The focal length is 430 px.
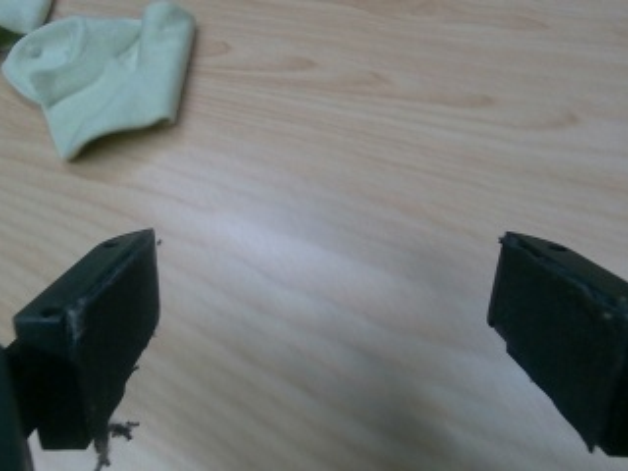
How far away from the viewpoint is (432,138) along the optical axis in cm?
18.3

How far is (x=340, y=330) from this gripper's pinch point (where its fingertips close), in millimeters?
41

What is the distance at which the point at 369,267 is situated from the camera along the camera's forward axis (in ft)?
0.508

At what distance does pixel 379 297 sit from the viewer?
14.9cm

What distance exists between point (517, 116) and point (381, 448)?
0.144 m

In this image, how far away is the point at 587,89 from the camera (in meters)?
0.191

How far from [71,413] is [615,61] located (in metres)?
0.242

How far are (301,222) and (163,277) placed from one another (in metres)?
0.057

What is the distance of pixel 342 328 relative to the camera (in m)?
0.144

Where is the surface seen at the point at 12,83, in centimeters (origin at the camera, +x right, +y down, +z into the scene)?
(-16.5, -8.4, 22.1)

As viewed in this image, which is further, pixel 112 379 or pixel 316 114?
pixel 316 114

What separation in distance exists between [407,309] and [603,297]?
79 millimetres

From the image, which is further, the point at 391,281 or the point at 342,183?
the point at 342,183

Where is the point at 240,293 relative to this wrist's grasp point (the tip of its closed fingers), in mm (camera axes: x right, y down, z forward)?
(-27, 14, 40)

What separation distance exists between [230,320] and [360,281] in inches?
1.87

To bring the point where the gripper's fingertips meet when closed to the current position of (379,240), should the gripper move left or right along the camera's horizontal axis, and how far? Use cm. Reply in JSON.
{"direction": "right", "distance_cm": 2.4}

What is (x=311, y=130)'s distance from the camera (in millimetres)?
191

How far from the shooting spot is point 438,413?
0.129m

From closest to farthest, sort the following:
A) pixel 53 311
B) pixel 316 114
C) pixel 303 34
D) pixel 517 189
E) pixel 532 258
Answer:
1. pixel 53 311
2. pixel 532 258
3. pixel 517 189
4. pixel 316 114
5. pixel 303 34

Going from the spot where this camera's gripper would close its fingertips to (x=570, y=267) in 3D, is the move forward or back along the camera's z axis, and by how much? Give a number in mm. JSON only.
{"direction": "back", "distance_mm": 34}

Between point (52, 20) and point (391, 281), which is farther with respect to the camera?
point (52, 20)

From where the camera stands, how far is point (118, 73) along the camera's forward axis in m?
0.211

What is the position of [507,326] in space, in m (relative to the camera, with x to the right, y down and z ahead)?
(0.041, 0.019, 0.093)

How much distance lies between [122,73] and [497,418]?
219 mm

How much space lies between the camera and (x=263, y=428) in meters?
0.129

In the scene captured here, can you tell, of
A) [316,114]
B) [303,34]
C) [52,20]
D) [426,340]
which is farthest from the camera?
[52,20]

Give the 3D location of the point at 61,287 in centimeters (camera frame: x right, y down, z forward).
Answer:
(-4.1, 0.9, 6.7)
